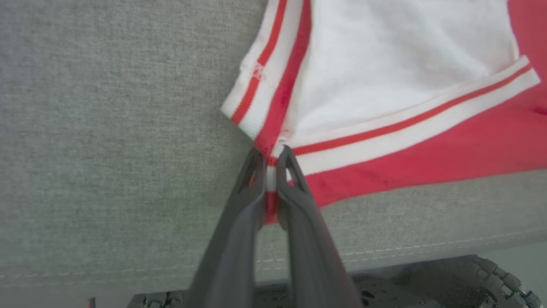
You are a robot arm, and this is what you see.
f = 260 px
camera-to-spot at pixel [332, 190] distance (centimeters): 13
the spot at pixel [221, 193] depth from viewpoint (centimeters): 11
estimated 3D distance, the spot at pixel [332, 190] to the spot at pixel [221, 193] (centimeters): 5
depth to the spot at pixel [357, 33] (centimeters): 11
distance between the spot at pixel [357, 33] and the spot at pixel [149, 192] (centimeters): 11
